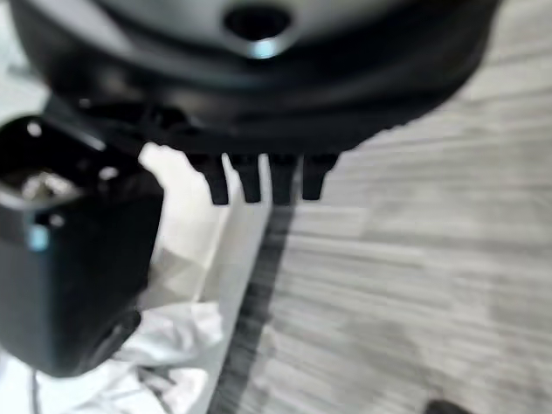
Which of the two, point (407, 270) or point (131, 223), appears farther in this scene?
point (407, 270)

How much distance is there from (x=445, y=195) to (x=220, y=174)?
2.119ft

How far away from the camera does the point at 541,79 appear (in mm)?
584

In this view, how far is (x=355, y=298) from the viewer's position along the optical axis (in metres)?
0.629

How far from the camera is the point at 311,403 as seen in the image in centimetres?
58.6

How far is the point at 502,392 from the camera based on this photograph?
1.382 ft

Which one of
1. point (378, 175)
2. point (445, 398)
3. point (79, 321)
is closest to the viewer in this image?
point (79, 321)

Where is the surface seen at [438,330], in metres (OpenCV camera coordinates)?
(0.319, 0.244, 0.511)

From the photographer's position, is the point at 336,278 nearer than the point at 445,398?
No

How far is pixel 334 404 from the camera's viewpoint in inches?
21.94

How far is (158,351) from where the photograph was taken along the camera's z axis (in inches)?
12.68

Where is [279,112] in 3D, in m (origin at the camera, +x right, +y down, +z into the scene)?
(0.001, -0.019, 0.053)

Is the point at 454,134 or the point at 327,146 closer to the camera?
the point at 327,146

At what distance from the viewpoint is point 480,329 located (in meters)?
0.475

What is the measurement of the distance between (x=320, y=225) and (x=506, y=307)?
1.436ft

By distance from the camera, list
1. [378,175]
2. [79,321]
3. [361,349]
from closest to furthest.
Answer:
[79,321], [361,349], [378,175]

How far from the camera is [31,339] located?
0.214ft

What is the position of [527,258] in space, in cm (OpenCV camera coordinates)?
(45.9, 9.5, 47.8)

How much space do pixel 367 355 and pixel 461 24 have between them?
648mm

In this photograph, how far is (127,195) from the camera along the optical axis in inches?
2.50

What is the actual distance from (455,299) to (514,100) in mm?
472

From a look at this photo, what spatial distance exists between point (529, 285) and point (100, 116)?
0.653 meters

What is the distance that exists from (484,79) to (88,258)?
0.885m
